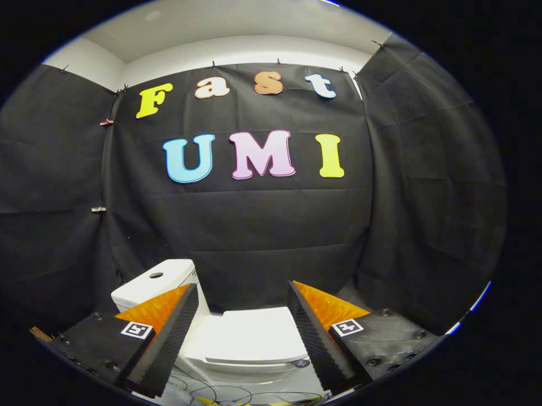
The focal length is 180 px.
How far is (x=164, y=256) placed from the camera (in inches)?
34.44

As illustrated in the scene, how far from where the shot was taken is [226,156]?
94.8 centimetres

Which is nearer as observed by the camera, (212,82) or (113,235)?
(113,235)

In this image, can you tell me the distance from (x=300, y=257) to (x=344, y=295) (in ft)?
1.700

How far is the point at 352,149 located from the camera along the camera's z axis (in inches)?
41.10

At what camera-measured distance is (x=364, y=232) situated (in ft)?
3.404

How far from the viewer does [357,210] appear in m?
1.025

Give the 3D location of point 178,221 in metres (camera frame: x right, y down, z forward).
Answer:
(-0.485, 0.109, 0.880)

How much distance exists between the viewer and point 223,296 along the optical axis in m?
0.914

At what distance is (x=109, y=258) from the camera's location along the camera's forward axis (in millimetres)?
816

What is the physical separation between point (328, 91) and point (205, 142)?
0.989 m

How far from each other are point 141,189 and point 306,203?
0.933 meters

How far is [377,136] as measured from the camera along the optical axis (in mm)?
1009

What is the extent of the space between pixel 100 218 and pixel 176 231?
0.581 metres

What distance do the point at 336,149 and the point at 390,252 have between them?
2.496 ft

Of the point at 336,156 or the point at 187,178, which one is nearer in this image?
the point at 187,178

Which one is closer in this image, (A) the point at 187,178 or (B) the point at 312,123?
(A) the point at 187,178

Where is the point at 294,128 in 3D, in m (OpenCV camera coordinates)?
(0.157, -0.510, 1.020)

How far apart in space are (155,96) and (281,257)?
160.0 centimetres

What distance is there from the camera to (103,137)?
2.829 ft

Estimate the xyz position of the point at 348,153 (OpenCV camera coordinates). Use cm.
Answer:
(48.4, -35.1, 103.8)
